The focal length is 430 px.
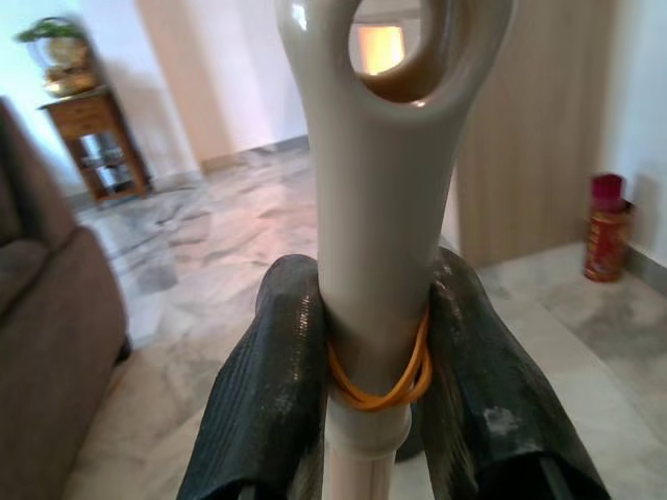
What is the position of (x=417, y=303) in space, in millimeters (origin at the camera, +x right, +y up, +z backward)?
(14, -9, -73)

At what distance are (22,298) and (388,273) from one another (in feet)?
3.533

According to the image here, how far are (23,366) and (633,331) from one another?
4.556 feet

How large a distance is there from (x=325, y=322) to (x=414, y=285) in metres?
0.017

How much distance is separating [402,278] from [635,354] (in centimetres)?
119.2

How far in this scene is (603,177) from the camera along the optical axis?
1.125 metres

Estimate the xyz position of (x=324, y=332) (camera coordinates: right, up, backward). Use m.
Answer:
(-0.002, -0.014, -0.071)

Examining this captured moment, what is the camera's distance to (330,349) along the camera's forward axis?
0.076m

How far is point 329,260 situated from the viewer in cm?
7.1

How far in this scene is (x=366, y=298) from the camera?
70 mm

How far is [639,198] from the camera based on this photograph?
1144mm

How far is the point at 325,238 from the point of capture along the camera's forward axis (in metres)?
0.071

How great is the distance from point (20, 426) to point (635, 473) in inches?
47.71

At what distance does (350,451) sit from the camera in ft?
0.322

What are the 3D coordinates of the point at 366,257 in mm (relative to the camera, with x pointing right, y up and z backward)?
(5, -1, -67)

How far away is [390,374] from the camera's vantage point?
78mm

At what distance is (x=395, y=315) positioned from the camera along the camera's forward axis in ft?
0.237
